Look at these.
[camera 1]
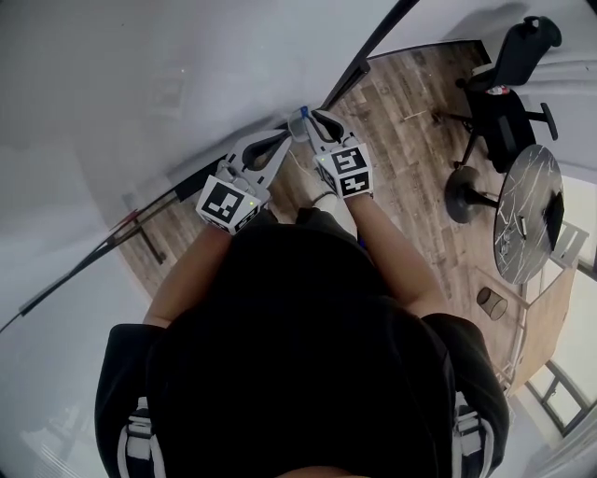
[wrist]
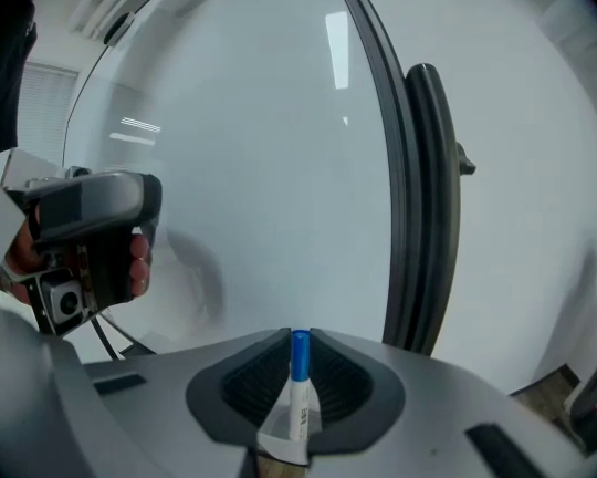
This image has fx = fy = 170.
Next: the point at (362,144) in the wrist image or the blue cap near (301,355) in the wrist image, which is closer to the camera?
The blue cap near (301,355) in the wrist image

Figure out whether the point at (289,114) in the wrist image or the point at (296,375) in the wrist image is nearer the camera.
The point at (296,375) in the wrist image

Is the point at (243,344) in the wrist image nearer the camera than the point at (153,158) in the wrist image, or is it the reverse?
The point at (243,344) in the wrist image

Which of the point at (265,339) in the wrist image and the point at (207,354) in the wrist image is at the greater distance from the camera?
The point at (265,339) in the wrist image

